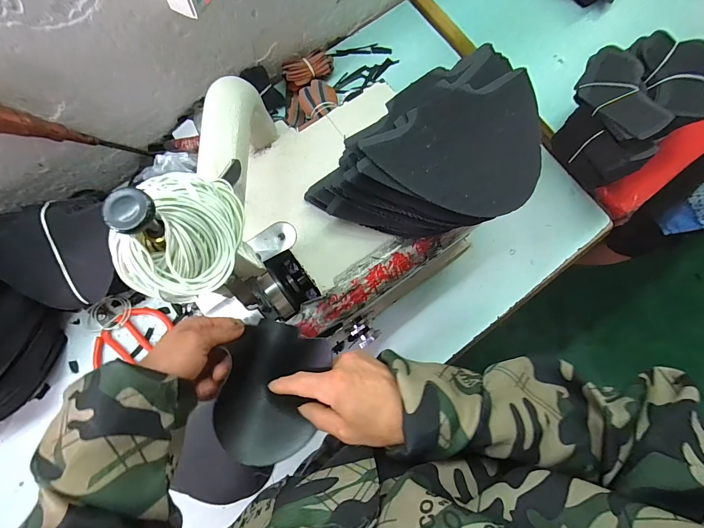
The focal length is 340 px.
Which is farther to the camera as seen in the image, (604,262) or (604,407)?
(604,262)

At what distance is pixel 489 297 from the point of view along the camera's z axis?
1.743ft

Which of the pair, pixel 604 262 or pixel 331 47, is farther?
pixel 604 262

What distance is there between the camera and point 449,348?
1.689 feet

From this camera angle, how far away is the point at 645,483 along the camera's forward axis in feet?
0.699

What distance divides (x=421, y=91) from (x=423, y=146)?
6.4 centimetres

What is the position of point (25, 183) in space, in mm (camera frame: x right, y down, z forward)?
(-438, -108, 460)

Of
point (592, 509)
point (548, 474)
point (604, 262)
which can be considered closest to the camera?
point (592, 509)

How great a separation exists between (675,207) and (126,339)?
1115mm

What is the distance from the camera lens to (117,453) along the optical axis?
0.253 metres

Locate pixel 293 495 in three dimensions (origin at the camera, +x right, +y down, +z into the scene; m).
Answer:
(-0.047, 0.184, 0.272)

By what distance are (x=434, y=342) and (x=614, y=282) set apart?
1387 mm

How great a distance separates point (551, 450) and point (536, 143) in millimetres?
279

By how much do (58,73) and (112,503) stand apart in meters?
0.430

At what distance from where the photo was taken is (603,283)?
1511 mm

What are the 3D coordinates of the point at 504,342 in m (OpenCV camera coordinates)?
(0.571, 0.293, 1.281)

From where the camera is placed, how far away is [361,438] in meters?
0.275

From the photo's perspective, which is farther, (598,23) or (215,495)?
(598,23)

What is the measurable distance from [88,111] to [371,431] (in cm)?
50.7

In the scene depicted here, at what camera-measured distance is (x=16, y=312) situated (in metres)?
0.435

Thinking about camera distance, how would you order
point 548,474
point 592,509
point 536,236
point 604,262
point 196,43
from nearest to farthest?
point 592,509
point 548,474
point 196,43
point 536,236
point 604,262

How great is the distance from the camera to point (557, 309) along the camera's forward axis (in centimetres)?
128.3

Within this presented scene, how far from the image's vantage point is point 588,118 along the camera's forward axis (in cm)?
47.5
